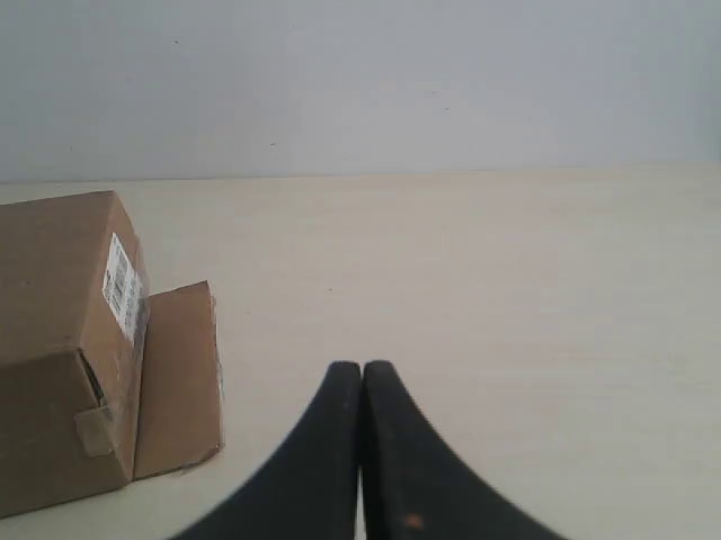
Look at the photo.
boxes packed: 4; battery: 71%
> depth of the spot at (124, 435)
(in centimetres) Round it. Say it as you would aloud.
Thirty-one centimetres
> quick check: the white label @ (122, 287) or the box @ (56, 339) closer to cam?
The box
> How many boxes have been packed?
4 boxes
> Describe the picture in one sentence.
A dark gripper points over a pale, mostly bare surface, with a brown cardboard box bearing a barcode label at the left and a plain light wall behind.
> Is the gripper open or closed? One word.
Closed
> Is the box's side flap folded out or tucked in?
Folded out
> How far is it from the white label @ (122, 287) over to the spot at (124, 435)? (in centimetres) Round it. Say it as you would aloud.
Ten centimetres
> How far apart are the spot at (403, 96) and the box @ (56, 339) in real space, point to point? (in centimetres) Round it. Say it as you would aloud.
Forty-seven centimetres
